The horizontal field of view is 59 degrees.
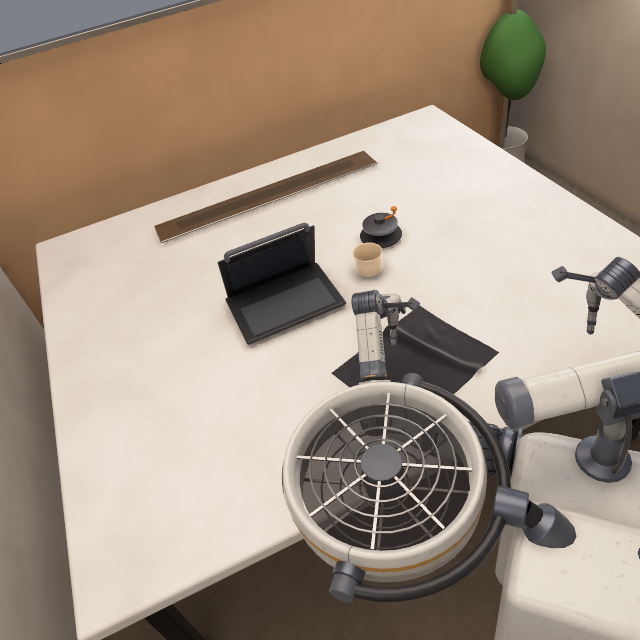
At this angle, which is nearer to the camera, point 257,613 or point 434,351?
point 434,351

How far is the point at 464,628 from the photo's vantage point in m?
1.772

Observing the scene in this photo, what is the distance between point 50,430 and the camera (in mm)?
2264

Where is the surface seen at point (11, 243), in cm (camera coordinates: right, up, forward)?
(-137.9, 34.2, 252.6)

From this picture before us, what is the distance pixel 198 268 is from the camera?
205.2 centimetres

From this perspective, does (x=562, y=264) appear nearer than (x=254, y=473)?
No

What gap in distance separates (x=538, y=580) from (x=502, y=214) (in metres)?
1.535

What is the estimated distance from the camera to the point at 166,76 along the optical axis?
2.361 metres

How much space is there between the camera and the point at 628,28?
2.608 metres

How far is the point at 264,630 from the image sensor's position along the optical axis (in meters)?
1.852

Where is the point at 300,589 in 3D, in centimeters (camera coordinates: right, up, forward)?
(-6.7, -91.9, 192.7)

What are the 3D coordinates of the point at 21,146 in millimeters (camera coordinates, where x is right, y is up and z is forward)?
(-1215, 706, 2300)

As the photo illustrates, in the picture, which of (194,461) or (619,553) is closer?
(619,553)

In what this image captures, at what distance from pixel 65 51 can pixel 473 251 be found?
1708mm

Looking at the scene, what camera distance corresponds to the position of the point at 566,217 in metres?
1.956

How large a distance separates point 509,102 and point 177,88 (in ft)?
5.959

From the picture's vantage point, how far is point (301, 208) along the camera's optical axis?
2230mm

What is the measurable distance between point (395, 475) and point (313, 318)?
3.388 feet

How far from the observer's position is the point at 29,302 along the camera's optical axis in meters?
2.736

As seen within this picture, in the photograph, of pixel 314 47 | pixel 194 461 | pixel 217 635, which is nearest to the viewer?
pixel 194 461

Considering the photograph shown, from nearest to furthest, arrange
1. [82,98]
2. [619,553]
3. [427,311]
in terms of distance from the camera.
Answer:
[619,553] < [427,311] < [82,98]

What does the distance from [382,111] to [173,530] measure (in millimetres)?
2292

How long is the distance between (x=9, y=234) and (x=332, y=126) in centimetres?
158.3
